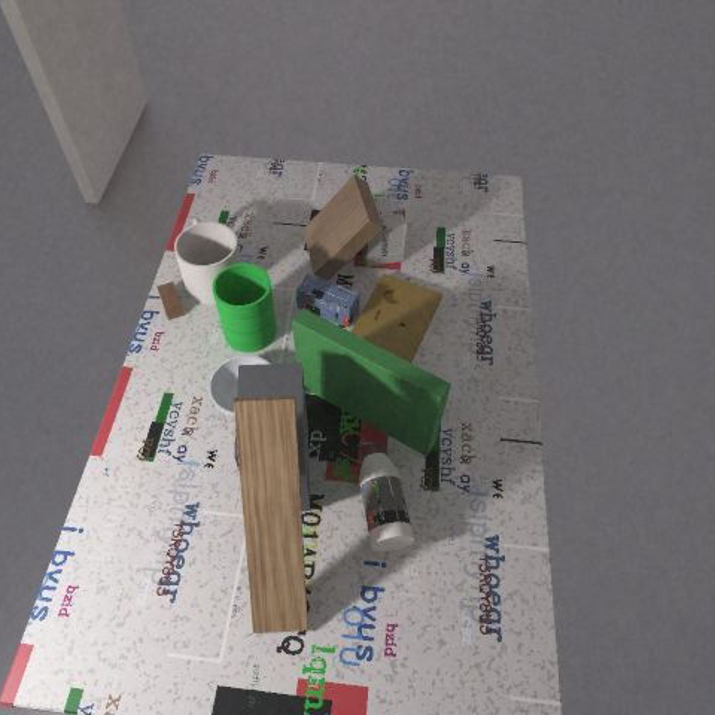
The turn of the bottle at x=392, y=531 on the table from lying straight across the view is 80°.
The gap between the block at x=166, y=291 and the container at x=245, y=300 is 6.0 cm.
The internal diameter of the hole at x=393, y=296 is 2.7 cm.
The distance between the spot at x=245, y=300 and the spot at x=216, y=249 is 10.5 cm.
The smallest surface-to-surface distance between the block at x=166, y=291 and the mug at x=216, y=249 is 1.4 cm.
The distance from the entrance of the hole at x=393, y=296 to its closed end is 0.8 cm.
